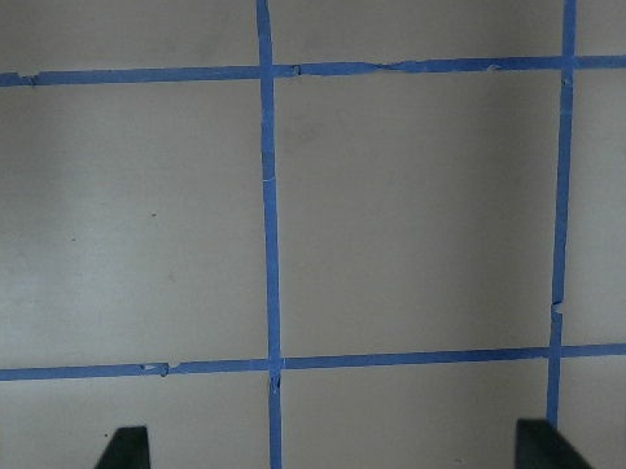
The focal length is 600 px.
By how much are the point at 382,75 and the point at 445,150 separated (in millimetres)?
79

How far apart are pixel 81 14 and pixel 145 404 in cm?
32.0

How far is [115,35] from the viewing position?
1.478 ft

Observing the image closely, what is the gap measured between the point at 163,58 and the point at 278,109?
0.316 ft

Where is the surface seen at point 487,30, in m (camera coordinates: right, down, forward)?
(0.137, -0.161, 0.472)

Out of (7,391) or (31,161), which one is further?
(7,391)

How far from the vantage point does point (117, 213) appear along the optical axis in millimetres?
475

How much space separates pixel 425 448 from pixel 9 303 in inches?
14.71

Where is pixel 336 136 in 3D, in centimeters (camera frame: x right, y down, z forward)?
(1.9, -7.8, 47.8)

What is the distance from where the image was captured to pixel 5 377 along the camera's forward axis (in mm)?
494

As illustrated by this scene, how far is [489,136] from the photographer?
488mm

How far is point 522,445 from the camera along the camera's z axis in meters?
0.14

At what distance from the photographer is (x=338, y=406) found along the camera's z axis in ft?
1.71

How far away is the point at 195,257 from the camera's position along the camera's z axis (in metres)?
0.49

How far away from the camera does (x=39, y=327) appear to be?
0.49 metres

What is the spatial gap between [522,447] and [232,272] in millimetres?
366

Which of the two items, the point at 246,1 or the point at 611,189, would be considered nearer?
the point at 246,1

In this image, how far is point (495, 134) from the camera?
48.8 cm

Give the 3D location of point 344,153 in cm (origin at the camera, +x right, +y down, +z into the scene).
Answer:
(2.5, -6.5, 48.1)

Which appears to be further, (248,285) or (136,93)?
(248,285)

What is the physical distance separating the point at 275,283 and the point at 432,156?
0.17m
